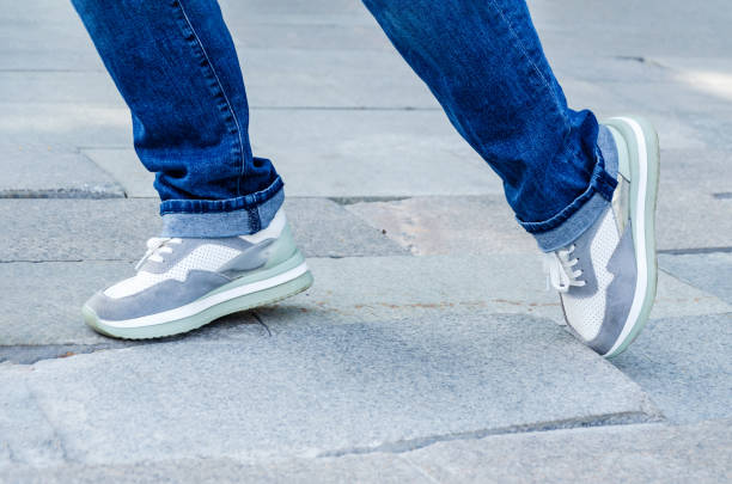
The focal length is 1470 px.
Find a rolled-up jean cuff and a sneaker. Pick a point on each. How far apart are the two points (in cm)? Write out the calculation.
Rolled-up jean cuff: at (583, 202), depth: about 164.6 cm
Sneaker: at (615, 251), depth: about 167.3 cm
Offset in the image plane: about 6.8 cm
Depth offset = 167.3 - 164.6 = 2.7 cm
Total distance = sqrt(offset in the image plane^2 + depth offset^2) = sqrt(6.8^2 + 2.7^2) = 7.3 cm
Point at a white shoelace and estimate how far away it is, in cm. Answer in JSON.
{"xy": [562, 270], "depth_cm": 170.0}
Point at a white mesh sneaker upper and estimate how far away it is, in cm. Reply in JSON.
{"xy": [190, 261], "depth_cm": 174.5}
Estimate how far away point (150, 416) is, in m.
1.53
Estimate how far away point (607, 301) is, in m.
1.68
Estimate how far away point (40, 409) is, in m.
1.54
